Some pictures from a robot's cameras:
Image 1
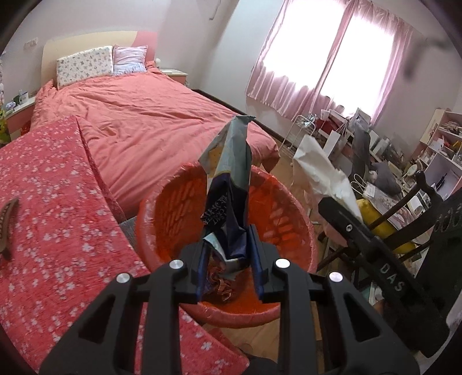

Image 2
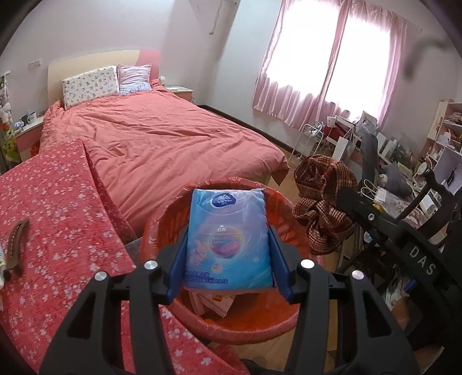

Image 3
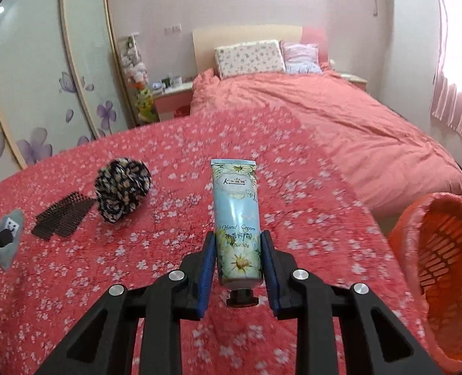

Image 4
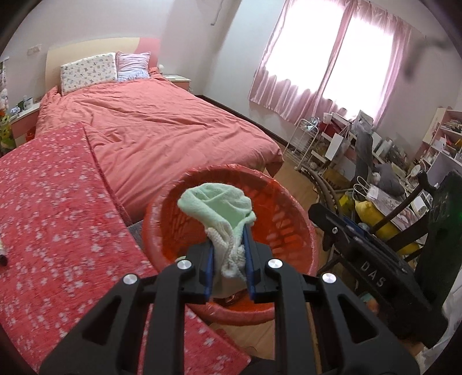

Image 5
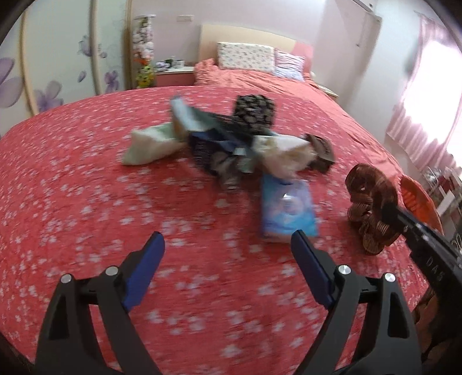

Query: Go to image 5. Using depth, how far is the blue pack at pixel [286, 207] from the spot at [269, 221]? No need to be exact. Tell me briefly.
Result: Approximately 2cm.
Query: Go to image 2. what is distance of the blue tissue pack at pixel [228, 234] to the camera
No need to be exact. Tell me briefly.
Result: Around 11cm.
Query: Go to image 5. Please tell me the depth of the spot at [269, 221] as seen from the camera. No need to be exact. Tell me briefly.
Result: 15cm, roughly.
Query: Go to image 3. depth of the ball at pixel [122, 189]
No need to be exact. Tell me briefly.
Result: 20cm or so.
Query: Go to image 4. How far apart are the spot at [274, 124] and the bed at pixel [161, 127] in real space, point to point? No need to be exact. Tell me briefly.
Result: It's about 184cm.
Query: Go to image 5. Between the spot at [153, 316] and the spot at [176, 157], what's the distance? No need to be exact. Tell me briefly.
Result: That's roughly 18cm.
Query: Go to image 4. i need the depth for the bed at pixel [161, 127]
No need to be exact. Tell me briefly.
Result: Roughly 87cm from the viewpoint.
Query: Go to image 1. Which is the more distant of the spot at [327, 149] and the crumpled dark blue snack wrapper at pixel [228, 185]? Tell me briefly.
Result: The spot at [327, 149] is further away.
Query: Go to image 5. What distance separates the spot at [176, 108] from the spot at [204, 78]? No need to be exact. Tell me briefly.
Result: approx 140cm
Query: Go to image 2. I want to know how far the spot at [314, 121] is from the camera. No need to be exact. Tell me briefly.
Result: It's 187cm away.
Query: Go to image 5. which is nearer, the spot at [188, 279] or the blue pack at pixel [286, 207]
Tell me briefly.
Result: The spot at [188, 279] is nearer the lens.
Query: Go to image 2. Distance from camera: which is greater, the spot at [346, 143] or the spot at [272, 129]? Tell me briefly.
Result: The spot at [272, 129], I'd say.
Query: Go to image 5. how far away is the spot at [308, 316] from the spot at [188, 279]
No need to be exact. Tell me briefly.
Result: roughly 11cm
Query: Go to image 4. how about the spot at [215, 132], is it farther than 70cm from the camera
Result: yes
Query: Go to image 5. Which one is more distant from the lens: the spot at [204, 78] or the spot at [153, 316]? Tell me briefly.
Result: The spot at [204, 78] is farther.
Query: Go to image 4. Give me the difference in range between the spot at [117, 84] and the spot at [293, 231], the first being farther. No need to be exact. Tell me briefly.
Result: by 97cm
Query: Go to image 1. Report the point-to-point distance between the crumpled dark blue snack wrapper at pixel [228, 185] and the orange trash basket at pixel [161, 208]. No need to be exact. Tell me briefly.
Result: Estimated: 18cm.
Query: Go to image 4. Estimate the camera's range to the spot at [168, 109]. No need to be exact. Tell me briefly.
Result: Close to 107cm.
